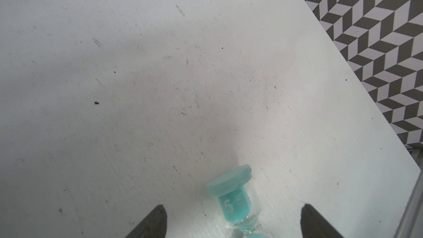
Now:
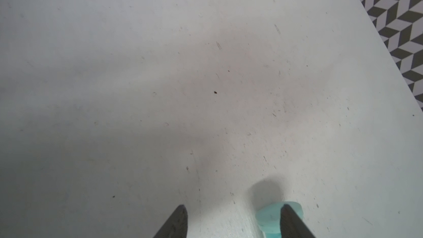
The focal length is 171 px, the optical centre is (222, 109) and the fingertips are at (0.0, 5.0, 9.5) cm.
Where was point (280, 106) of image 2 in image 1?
[191, 101]
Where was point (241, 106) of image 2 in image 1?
[136, 113]
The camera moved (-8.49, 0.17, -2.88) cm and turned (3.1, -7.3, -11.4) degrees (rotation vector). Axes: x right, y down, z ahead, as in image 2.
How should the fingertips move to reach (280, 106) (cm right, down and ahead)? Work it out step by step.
In image 1: (191, 101)
Lens distortion: small
Corrected for the turn = (191, 101) rotated by (-3.1, 7.3, 11.4) degrees = (214, 107)
Disparity in x = 214 − 280 = -66 px
Pixels from centre = 214 − 222 = -8 px
Depth = (focal length × move right − pixels from centre × move ahead) / disparity = (171 × (-8.49) − (-8) × (-2.88)) / (-66) = (-1451.79 − 23.04) / (-66) = -1474.83 / (-66) = 22.3 cm
Right of the camera = (x − centre x) × depth / focal length = (280 − 222) × 22.3 / 171 = 7.6 cm
Down from the camera = (y − centre y) × depth / focal length = (106 − 109) × 22.3 / 171 = -0.4 cm
Offset = (right, down, depth) − fingertips = (7.6, -0.4, 22.3) − (0.0, 5.0, 9.5) = (7.6, -5.4, 12.8) cm
Is that point where the fingertips would close? no
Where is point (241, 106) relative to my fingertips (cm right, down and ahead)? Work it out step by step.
In image 1: (136, 113)
Lens distortion: small
Corrected for the turn = (136, 113) rotated by (-3.1, 7.3, 11.4) degrees = (162, 108)
Disparity in x = 162 − 241 = -79 px
Pixels from centre = 162 − 222 = -60 px
Depth = (focal length × move right − pixels from centre × move ahead) / disparity = (171 × (-8.49) − (-60) × (-2.88)) / (-79) = (-1451.79 − 172.8) / (-79) = -1624.59 / (-79) = 20.6 cm
Right of the camera = (x − centre x) × depth / focal length = (241 − 222) × 20.6 / 171 = 2.3 cm
Down from the camera = (y − centre y) × depth / focal length = (106 − 109) × 20.6 / 171 = -0.4 cm
Offset = (right, down, depth) − fingertips = (2.3, -0.4, 20.6) − (0.0, 5.0, 9.5) = (2.3, -5.4, 11.1) cm
Is that point where the fingertips would close? no
